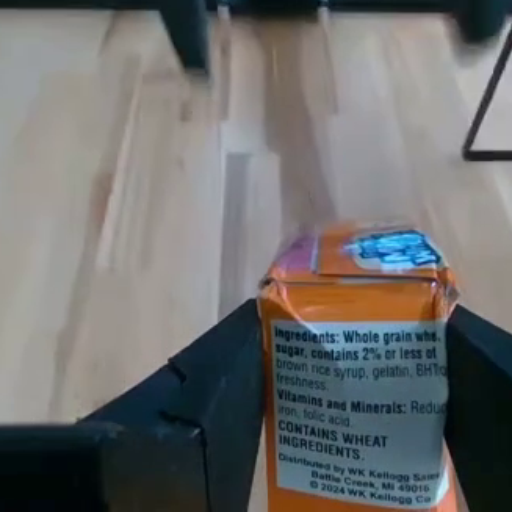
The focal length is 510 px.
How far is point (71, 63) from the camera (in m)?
0.49
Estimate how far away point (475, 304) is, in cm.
35.1
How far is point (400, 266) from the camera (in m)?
0.10
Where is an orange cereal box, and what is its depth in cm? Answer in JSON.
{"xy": [359, 387], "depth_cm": 9.0}
